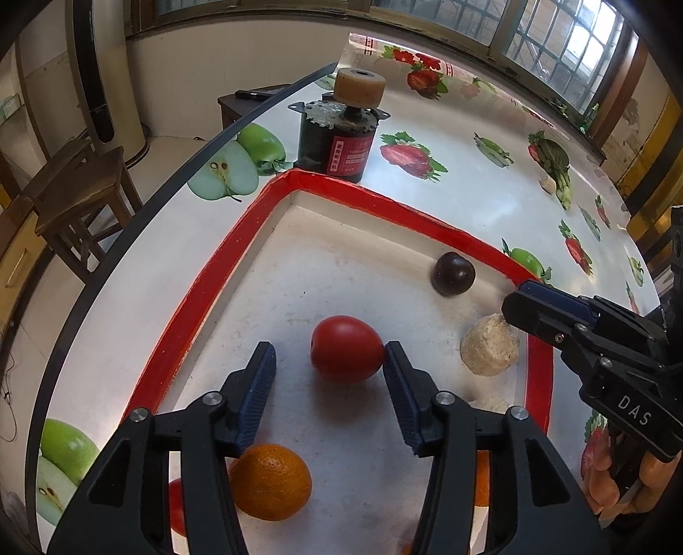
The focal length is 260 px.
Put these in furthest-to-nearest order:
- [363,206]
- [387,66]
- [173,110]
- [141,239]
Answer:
[173,110]
[387,66]
[363,206]
[141,239]

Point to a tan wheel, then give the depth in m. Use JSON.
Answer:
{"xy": [359, 90], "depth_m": 0.136}

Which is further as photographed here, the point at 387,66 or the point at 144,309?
the point at 387,66

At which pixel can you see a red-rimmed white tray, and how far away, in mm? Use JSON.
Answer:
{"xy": [239, 256], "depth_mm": 135}

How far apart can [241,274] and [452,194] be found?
20.3 cm

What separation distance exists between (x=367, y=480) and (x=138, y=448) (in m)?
0.10

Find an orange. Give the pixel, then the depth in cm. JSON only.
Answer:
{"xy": [271, 483], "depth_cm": 7.4}

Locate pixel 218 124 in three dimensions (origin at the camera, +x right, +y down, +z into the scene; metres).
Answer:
(-0.666, -0.947, 1.299)

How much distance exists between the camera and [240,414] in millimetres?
72

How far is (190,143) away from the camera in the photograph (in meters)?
1.40

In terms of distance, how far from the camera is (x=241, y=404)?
7.5 centimetres

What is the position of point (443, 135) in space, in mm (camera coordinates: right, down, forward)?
(157, -196, 295)

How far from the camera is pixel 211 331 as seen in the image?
0.417 ft

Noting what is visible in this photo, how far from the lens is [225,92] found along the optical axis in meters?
1.10

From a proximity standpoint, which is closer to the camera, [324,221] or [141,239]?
[141,239]

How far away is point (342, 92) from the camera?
0.458 feet

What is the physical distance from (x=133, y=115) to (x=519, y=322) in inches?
75.53

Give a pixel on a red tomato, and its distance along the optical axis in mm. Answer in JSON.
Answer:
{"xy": [346, 354], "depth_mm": 106}

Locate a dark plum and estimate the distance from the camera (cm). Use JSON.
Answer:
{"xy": [453, 273], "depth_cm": 15.1}

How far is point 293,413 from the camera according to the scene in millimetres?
114

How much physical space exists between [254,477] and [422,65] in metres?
0.46

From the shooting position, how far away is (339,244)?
0.17 meters
